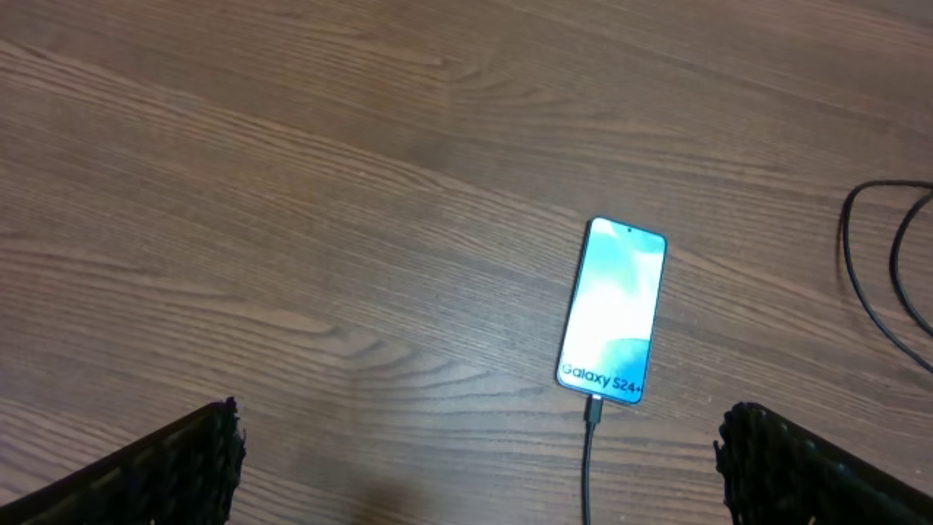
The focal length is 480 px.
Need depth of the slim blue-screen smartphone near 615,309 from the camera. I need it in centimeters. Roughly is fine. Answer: ~42 centimeters.
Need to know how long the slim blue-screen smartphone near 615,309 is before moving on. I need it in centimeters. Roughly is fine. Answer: ~15 centimeters.
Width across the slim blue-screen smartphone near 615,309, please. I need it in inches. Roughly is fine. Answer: ~3 inches.
